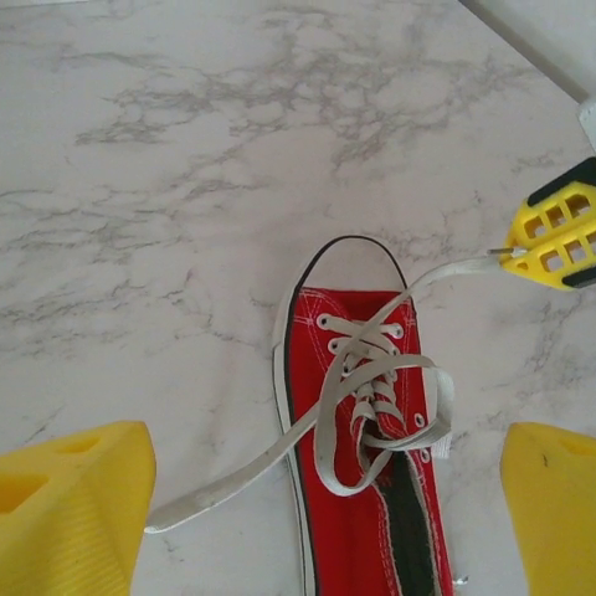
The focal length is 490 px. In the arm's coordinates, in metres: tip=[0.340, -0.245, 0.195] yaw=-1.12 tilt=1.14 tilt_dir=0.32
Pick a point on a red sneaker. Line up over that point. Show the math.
Red sneaker: pixel (366, 497)
Going straight down, the gripper lands at: (227, 553)
Offset right in the image ≈ 0.057 m
Offset up in the image ≈ 0.021 m
Image right, in the arm's axes = (cos(yaw), sin(yaw)) = (cos(-1.12), sin(-1.12)) = (0.436, -0.900)
Image up, in the arm's axes = (-sin(yaw), cos(yaw)) = (0.900, 0.436)
Move = offset right × image right + offset up × image up = 0.057 × (0.436, -0.900) + 0.021 × (0.900, 0.436) = (0.044, -0.042) m
New position = tip + move = (0.340, -0.245) + (0.044, -0.042) = (0.384, -0.287) m
Distance to move = √(0.044² + (-0.042)²) = 0.061 m
Lined up already (within 0.02 m)? 0.061 ≥ 0.02, so no
